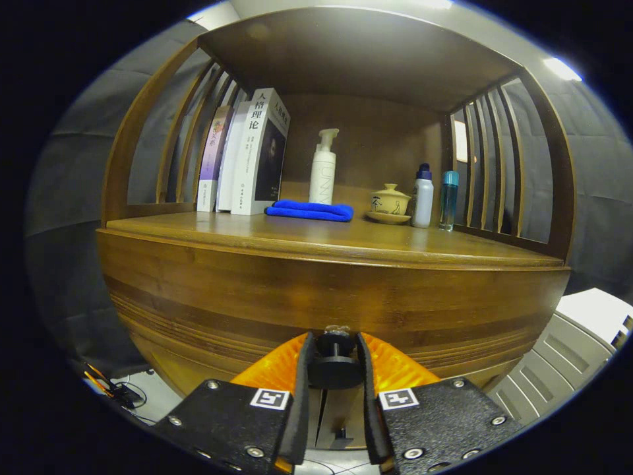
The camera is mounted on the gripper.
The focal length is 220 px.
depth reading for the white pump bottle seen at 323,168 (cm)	37.4
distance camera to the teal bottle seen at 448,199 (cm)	38.2
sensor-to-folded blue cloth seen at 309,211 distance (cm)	34.4
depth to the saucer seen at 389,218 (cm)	37.1
